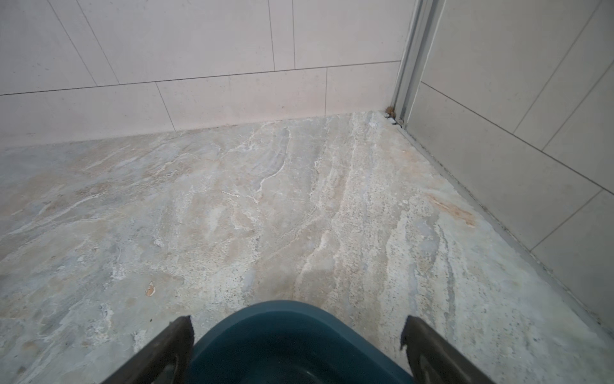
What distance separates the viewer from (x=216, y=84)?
39.7 centimetres

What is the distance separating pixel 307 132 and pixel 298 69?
116 millimetres

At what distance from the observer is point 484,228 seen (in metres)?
0.225

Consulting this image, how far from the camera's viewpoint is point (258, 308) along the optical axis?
0.108 meters

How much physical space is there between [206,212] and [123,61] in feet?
1.025

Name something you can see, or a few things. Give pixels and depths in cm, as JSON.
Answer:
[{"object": "dark teal tray", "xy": [288, 309], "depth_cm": 10.9}]

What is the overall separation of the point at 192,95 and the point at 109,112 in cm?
15.7

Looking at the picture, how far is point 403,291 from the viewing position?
0.182m

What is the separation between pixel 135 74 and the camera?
371mm

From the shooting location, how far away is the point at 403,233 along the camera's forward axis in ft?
0.732

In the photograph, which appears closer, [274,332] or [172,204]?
[274,332]

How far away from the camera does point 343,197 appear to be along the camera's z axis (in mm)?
264

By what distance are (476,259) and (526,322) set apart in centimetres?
5.2

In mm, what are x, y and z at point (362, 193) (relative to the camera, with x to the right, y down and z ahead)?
(83, -15, 267)

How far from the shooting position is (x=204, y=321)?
0.172m

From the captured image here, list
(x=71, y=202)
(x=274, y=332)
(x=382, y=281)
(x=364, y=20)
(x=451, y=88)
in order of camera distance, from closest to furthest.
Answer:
(x=274, y=332) < (x=382, y=281) < (x=71, y=202) < (x=451, y=88) < (x=364, y=20)

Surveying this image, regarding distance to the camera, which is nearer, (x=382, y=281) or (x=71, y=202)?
(x=382, y=281)

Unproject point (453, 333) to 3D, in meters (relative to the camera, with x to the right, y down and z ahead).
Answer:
(0.118, 0.088, 0.159)
